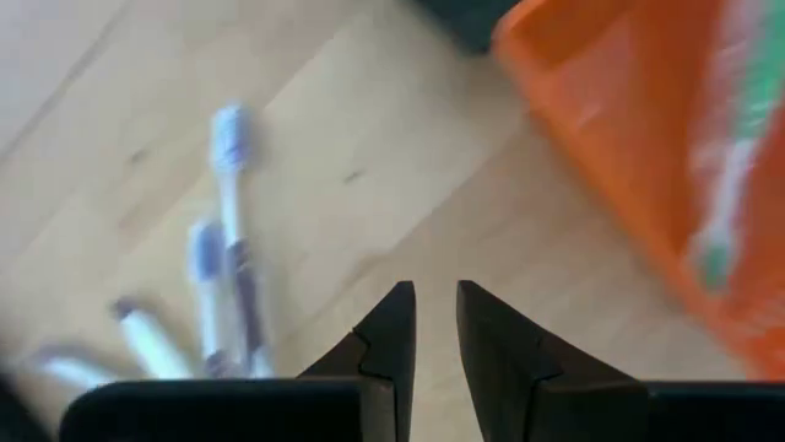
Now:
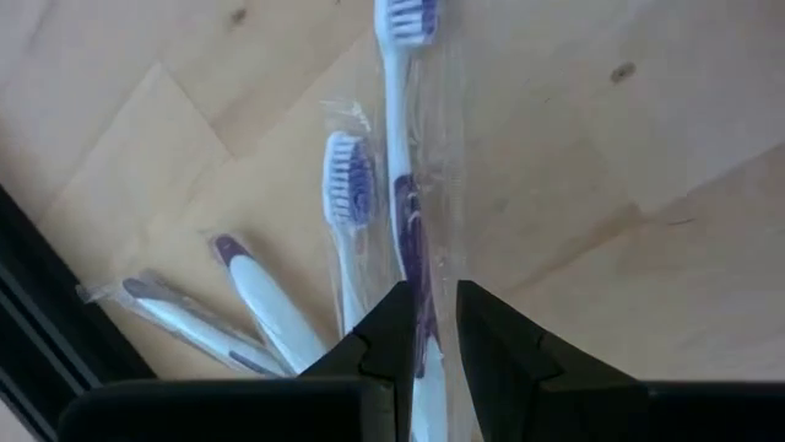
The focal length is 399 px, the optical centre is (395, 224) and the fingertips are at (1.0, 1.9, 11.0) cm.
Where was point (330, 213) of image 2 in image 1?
[194, 276]
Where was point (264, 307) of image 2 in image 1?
[152, 348]
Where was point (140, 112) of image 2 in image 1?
[65, 221]
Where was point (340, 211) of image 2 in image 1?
[198, 272]
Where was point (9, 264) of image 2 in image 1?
out of view
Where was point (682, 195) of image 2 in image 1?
[400, 238]
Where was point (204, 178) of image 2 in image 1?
[109, 262]
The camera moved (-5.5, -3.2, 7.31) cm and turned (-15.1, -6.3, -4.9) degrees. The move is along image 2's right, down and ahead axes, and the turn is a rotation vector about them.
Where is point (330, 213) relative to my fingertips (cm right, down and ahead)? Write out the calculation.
Same point in image 1: (194, 276)
Lens distortion: small
Corrected for the turn = (194, 276) rotated by (15.1, 6.3, 4.9) degrees = (246, 155)
Shift in x = 246 − 330 = -84 px
Pixels from centre = 246 − 395 = -149 px
Depth = (focal length × move right − pixels from centre × move ahead) ÷ shift = (399 × (-5.5) − (-149) × 7.31) ÷ (-84) = (-2194.5 − (-1089.19)) ÷ (-84) = -1105.31 ÷ (-84) = 13.2 cm
Right of the camera = (x − centre x) × depth ÷ focal length = (330 − 395) × 13.2 ÷ 399 = -2.2 cm
Down from the camera = (y − centre y) × depth ÷ focal length = (213 − 224) × 13.2 ÷ 399 = -0.4 cm
From the fingertips = (right, down, depth) − fingertips = (-2.2, -0.4, 13.2) − (1.0, 1.9, 11.0) = (-3.2, -2.3, 2.2) cm
Would the fingertips close on that exact spot? no
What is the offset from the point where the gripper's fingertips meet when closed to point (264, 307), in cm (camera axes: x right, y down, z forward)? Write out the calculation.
Same point in image 1: (152, 348)
Lens distortion: small
Corrected for the turn = (152, 348) rotated by (15.1, 6.3, 4.9) degrees = (212, 218)
Shift in y = 218 − 307 = -89 px
Pixels from centre = 218 − 224 = -6 px
Depth = (focal length × move down − pixels from centre × move ahead) ÷ shift = (399 × (-3.2) − (-6) × 7.31) ÷ (-89) = (-1276.8 − (-43.86)) ÷ (-89) = -1232.94 ÷ (-89) = 13.9 cm
Right of the camera = (x − centre x) × depth ÷ focal length = (264 − 395) × 13.9 ÷ 399 = -4.6 cm
Down from the camera = (y − centre y) × depth ÷ focal length = (307 − 224) × 13.9 ÷ 399 = 2.9 cm
From the fingertips = (right, down, depth) − fingertips = (-4.6, 2.9, 13.9) − (1.0, 1.9, 11.0) = (-5.6, 1.0, 2.9) cm
Would the fingertips close on that exact spot? no
